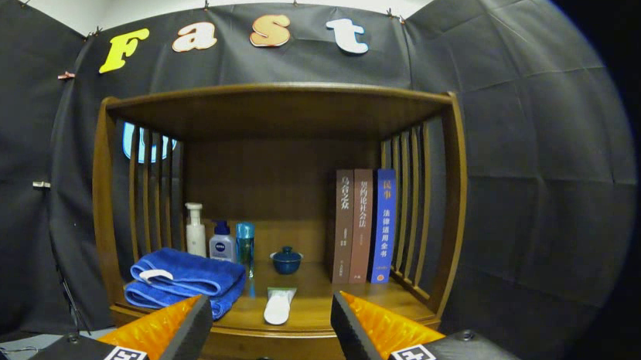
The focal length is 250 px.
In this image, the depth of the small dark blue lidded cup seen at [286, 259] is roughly 20.1 inches.
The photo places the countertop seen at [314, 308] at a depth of 14.4 inches.
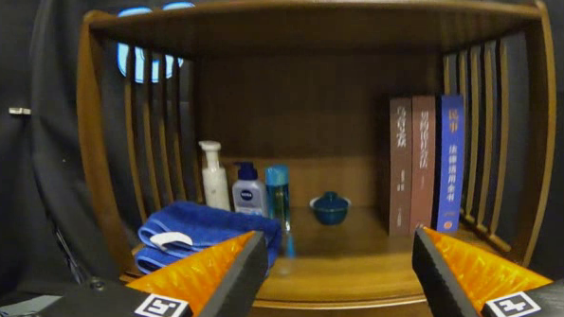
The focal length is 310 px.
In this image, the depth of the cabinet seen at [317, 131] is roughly 23.9 inches.
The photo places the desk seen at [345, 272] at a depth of 15.5 inches.
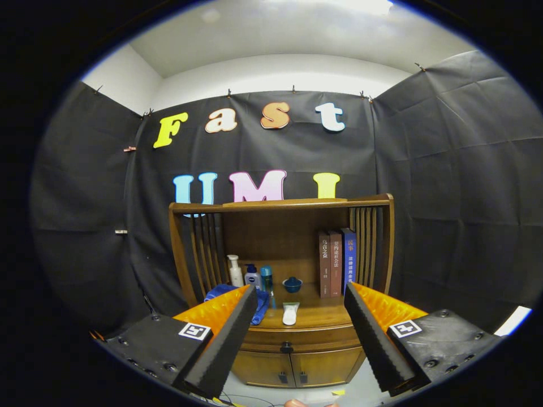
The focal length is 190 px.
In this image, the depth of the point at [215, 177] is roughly 42.7 inches.
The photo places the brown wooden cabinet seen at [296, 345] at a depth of 14.1 inches.
